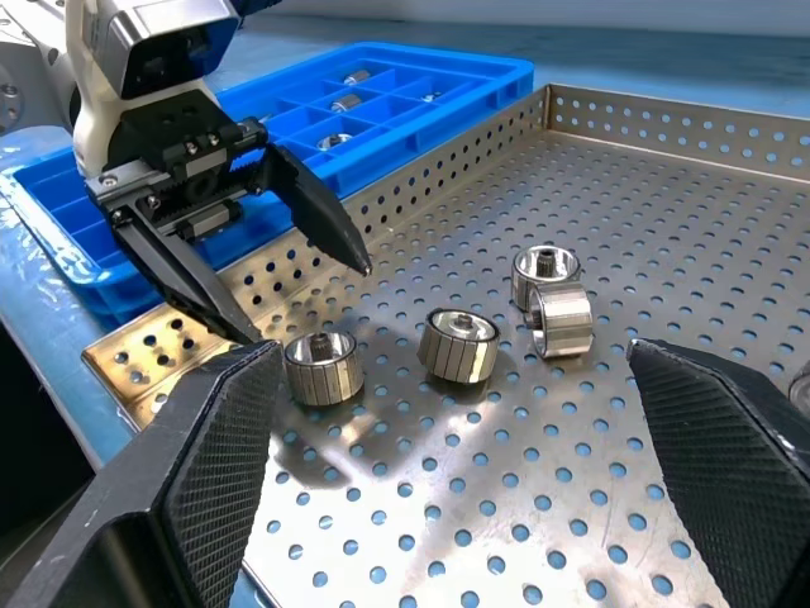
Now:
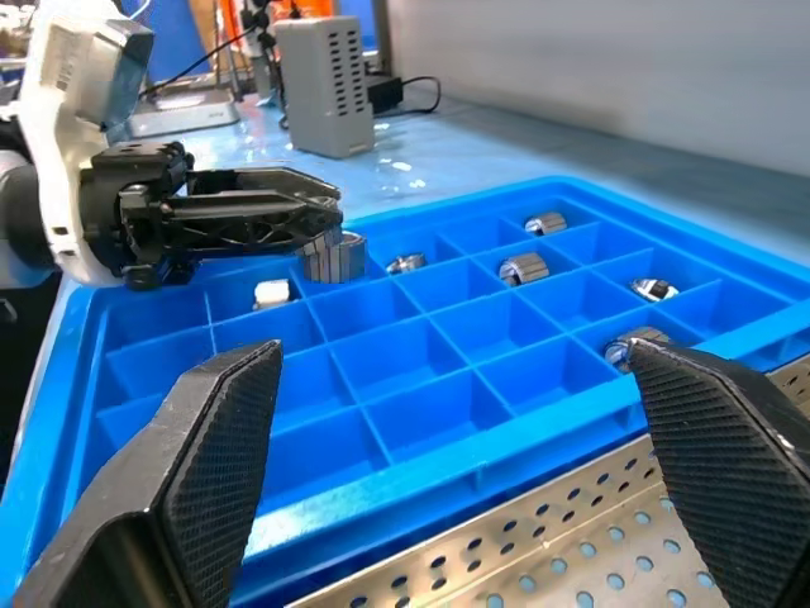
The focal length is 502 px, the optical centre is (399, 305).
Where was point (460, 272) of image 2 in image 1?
[301, 114]
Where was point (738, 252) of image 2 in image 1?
[475, 60]
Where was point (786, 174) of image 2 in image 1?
[524, 26]
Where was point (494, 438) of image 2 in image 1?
[342, 157]
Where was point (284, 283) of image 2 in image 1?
hidden
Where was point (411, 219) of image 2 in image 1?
[255, 88]
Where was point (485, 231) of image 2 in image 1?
[314, 91]
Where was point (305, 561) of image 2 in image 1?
[254, 231]
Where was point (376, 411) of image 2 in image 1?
hidden
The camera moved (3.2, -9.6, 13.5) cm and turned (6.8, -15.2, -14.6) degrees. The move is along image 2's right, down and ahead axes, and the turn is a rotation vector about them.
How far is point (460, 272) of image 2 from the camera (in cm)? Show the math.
Same point in image 1: (301, 114)
Lens distortion: small
Corrected for the turn = (301, 114) rotated by (-6.8, 15.2, 14.6) degrees = (477, 179)
Shift in y = 179 - 272 = -93 px
Pixels from centre = 179 - 305 = -126 px
Depth = (focal length * move down - pixels from centre * move ahead) / shift = (502 * (-9.6) - (-126) * 13.5) / (-93) = (-4819.2 - (-1701)) / (-93) = -3118.2 / (-93) = 33.5 cm
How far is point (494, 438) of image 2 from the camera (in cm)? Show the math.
Same point in image 1: (342, 157)
Lens distortion: small
Corrected for the turn = (342, 157) rotated by (-6.8, 15.2, 14.6) degrees = (506, 225)
Shift in y = 225 - 438 = -213 px
Pixels from centre = 225 - 305 = -80 px
Depth = (focal length * move down - pixels from centre * move ahead) / shift = (502 * (-9.6) - (-80) * 13.5) / (-213) = (-4819.2 - (-1080)) / (-213) = -3739.2 / (-213) = 17.6 cm
